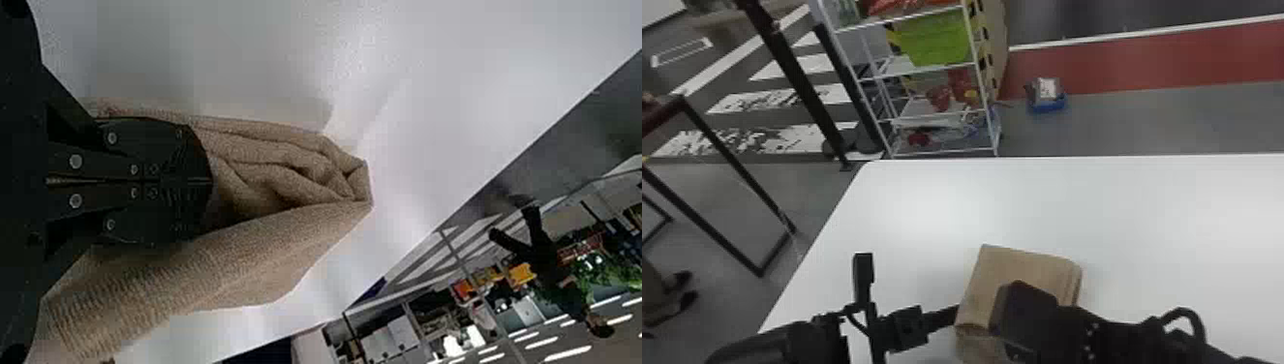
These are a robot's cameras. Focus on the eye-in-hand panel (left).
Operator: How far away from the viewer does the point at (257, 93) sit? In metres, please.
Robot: about 0.183 m
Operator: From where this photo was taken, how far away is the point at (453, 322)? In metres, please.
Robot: about 7.944 m
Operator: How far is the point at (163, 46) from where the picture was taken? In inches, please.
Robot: about 5.6 in
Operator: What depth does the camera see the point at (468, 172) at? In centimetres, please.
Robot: about 40.9 cm
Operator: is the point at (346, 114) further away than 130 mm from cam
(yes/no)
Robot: yes
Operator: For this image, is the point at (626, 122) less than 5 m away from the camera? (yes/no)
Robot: yes
